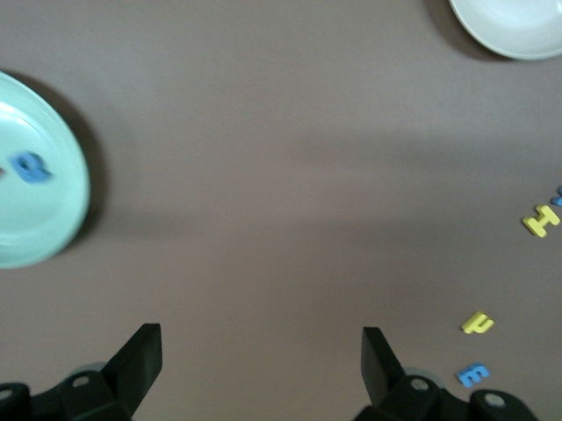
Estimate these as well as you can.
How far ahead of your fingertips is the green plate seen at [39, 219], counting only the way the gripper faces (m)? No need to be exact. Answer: About 0.20 m.
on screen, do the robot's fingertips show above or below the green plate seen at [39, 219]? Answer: In the picture, the robot's fingertips are below the green plate seen at [39, 219].
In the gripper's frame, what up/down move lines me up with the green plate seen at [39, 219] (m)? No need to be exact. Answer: Shift 0.04 m up.
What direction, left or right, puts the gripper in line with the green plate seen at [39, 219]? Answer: Left, as far as I can tell.
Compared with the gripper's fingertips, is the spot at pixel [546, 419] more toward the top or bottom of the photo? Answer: The spot at pixel [546, 419] is nearer the bottom of the photo than the gripper's fingertips.
